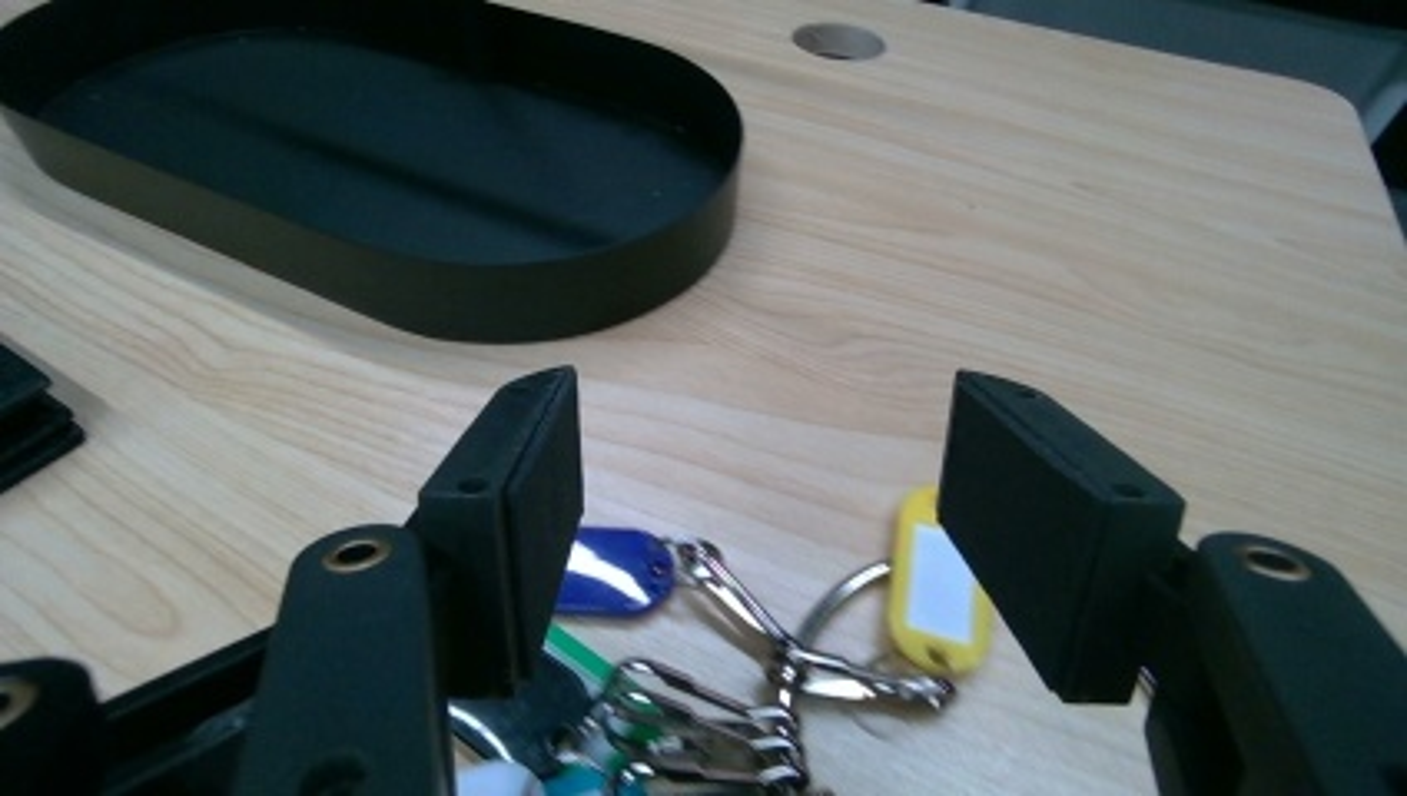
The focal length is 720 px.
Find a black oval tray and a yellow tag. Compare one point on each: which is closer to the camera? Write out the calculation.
Black oval tray: pixel (456, 157), depth ≈ 27.8 cm
Yellow tag: pixel (940, 605), depth ≈ 15.5 cm
Depths: 15.5 < 27.8
Answer: yellow tag
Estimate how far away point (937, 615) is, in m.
0.154
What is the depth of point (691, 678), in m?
0.138
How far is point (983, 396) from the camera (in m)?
0.093
